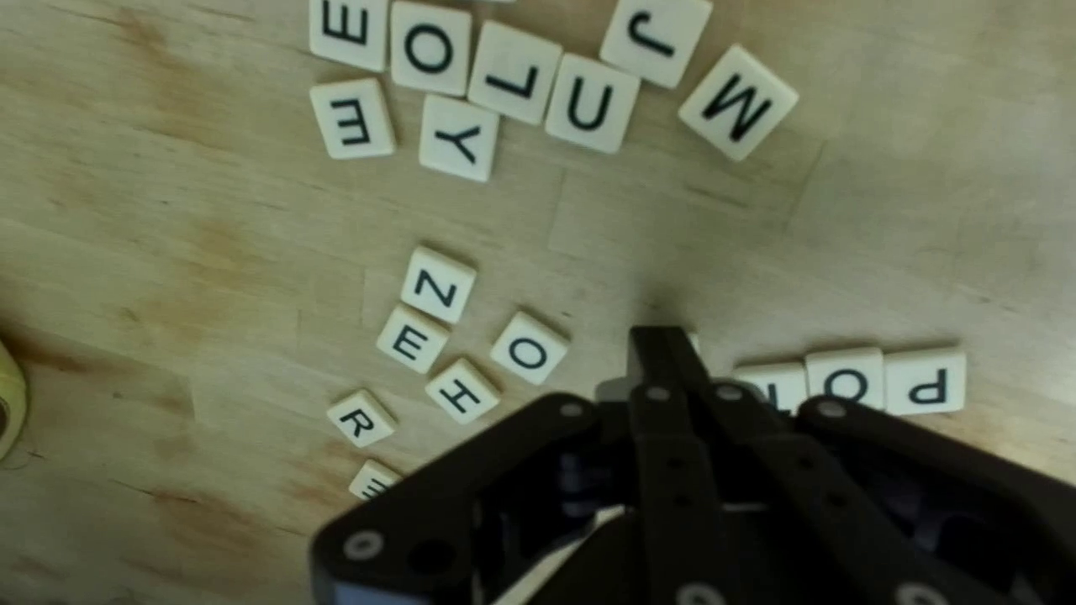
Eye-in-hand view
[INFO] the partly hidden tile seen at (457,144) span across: 1.9 centimetres
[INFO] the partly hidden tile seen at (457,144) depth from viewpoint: 15.3 centimetres
